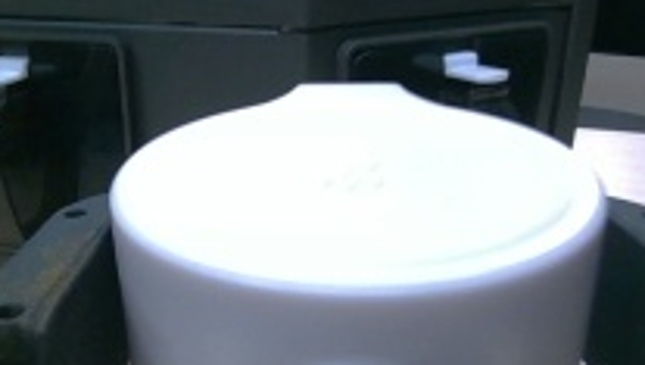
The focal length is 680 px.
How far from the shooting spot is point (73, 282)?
7.5 centimetres

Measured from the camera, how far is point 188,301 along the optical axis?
0.069 m

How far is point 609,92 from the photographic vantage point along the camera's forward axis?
1417mm

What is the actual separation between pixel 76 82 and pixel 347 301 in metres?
0.199

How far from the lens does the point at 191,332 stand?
2.77 inches

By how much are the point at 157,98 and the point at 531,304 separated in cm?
18.1

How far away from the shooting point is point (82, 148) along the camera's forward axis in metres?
0.245

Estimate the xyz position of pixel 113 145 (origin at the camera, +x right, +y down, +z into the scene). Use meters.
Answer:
(-0.075, -0.013, 0.240)

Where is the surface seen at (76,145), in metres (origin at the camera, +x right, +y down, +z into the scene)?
(-0.090, -0.014, 0.245)

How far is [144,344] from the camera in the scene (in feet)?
0.257

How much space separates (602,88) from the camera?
1.418m

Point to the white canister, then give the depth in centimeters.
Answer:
[353,338], 6.5 centimeters

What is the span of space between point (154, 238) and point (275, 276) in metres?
0.015

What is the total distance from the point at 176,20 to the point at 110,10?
2.5 centimetres

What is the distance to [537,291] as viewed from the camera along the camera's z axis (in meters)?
0.069
